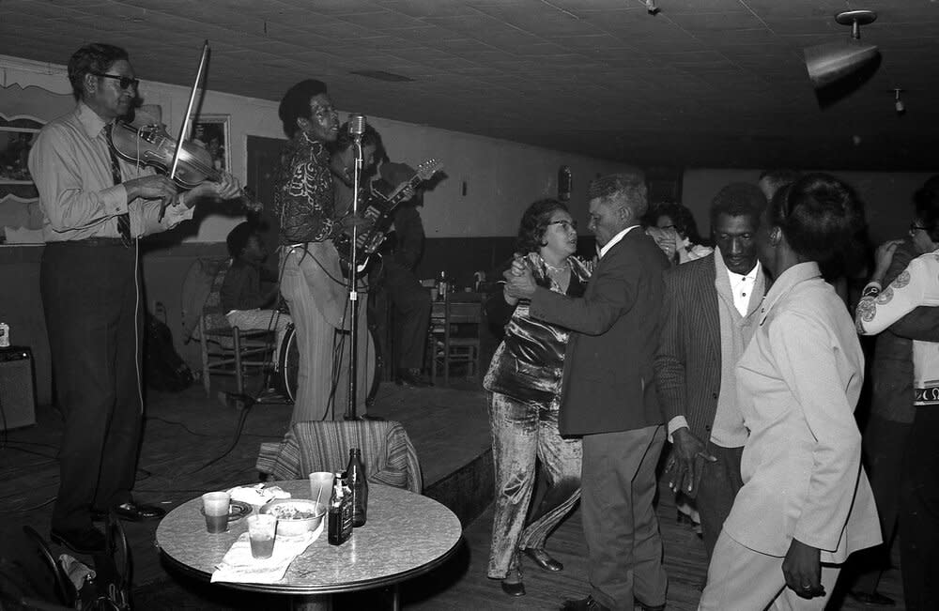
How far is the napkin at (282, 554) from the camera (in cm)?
223.6
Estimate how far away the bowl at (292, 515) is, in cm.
254.9
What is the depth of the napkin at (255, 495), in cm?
273.4
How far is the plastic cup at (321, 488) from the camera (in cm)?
268.6
